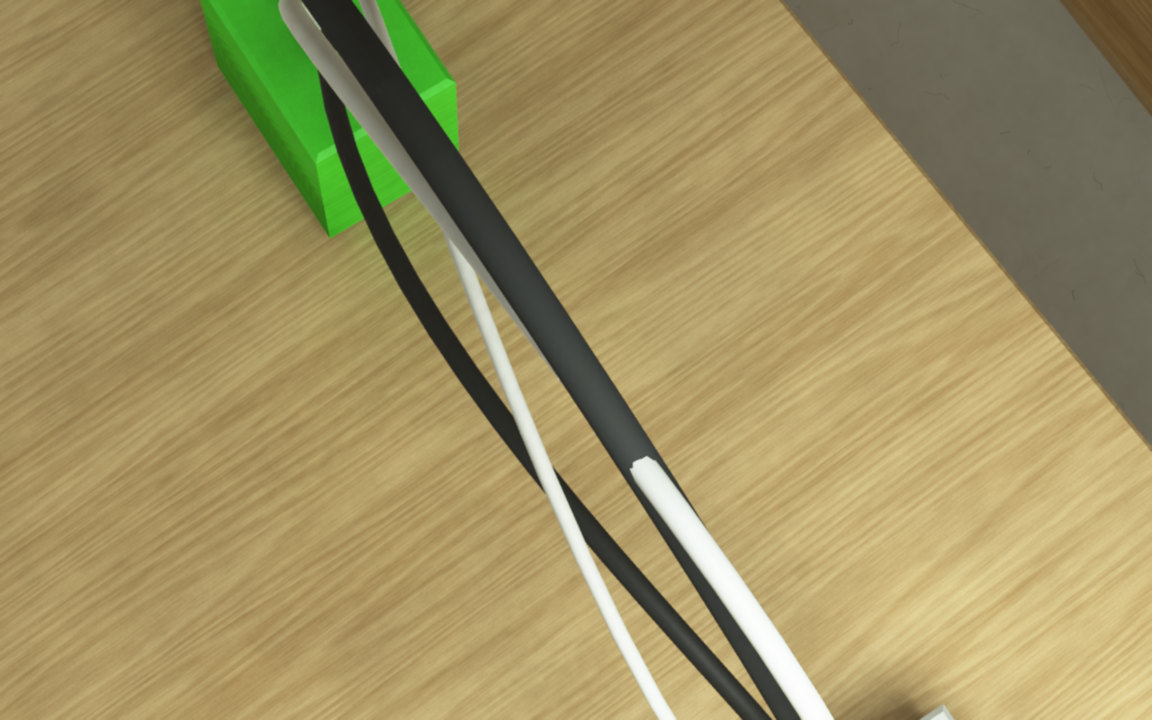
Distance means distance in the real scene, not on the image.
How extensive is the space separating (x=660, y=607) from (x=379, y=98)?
179mm

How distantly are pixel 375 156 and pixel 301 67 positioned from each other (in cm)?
3.9

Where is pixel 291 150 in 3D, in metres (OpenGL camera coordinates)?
(-0.093, 0.068, -0.895)

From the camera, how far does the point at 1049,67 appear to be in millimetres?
1607

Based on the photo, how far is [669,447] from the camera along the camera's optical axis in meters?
0.913

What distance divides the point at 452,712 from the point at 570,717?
0.038 meters

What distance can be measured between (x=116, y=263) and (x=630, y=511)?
0.631 feet

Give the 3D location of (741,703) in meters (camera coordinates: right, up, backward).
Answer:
(0.045, -0.093, -0.742)

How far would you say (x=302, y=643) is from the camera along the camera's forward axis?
891mm

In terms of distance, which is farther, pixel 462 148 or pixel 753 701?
pixel 462 148

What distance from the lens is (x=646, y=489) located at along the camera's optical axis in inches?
24.82

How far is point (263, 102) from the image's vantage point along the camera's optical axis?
2.923ft

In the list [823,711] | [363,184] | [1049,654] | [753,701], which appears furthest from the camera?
[1049,654]

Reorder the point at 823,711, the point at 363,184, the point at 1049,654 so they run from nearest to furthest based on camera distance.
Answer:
the point at 823,711, the point at 363,184, the point at 1049,654

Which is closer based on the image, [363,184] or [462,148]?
[363,184]

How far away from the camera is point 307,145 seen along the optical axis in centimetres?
86.1

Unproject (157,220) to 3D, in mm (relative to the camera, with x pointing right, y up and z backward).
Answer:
(-141, 47, -931)

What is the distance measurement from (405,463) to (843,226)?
0.557 feet

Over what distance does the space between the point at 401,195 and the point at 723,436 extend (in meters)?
0.136

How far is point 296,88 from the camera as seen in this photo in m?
0.865

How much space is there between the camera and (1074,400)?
921 millimetres

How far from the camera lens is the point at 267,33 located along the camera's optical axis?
87.0cm
